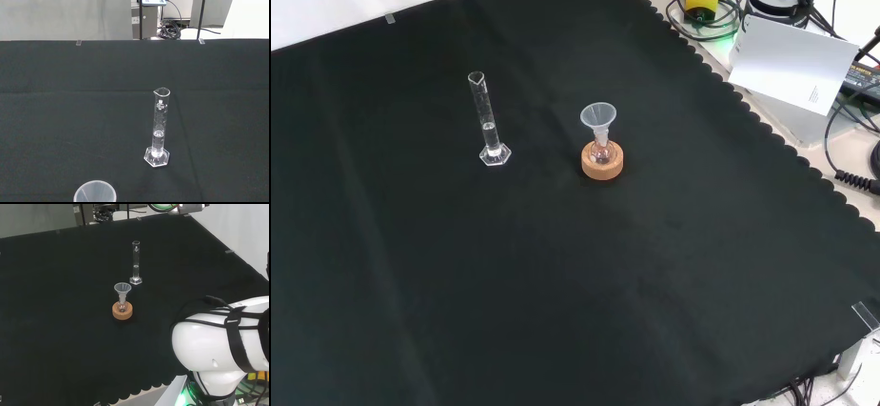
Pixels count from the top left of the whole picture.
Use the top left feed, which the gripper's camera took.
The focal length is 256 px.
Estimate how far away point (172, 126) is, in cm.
69.1
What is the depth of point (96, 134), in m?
0.666
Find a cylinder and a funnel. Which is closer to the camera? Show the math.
Cylinder: at (159, 128), depth ~ 53.5 cm
Funnel: at (94, 192), depth ~ 40.4 cm
Compare the depths: 40.4 < 53.5
Answer: funnel
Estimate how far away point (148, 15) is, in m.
2.144
